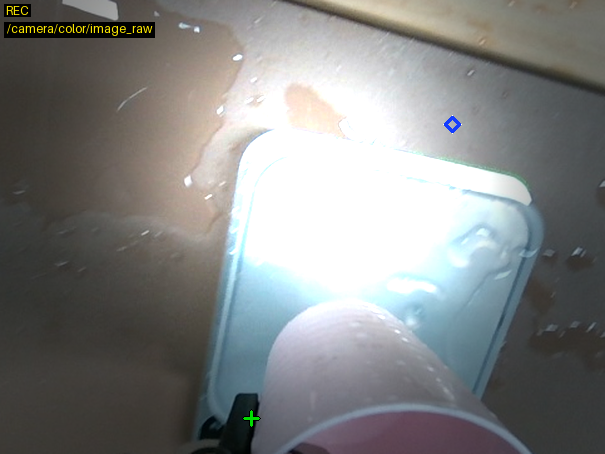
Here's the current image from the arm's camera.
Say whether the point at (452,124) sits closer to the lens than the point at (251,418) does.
No.
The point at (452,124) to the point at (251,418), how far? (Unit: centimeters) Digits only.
18.3
